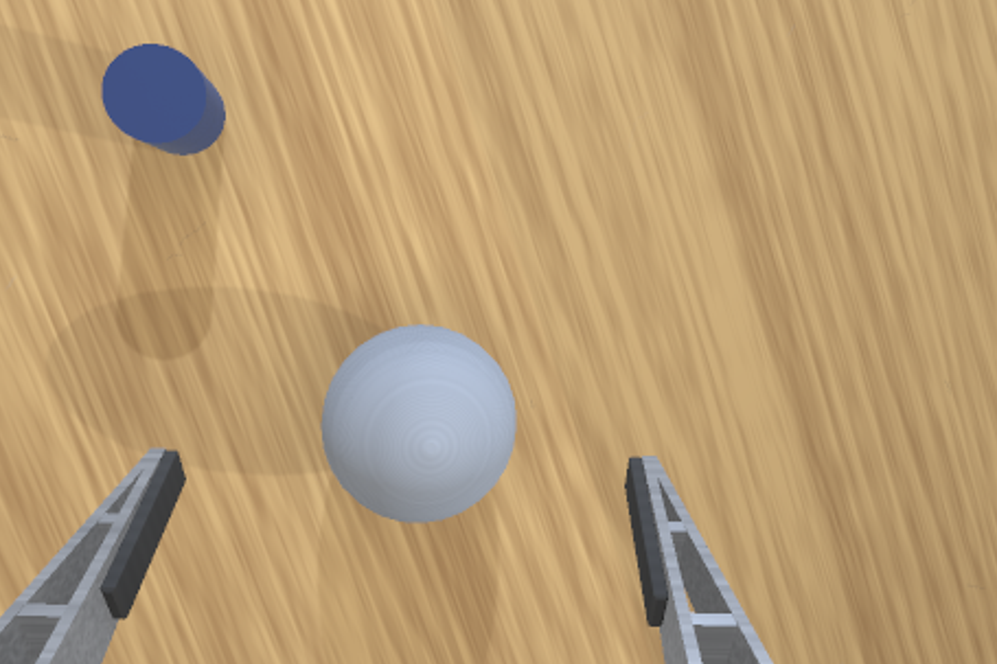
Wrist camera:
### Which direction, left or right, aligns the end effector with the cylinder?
left

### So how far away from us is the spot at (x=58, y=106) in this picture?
around 27.5 cm

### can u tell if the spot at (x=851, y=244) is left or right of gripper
right

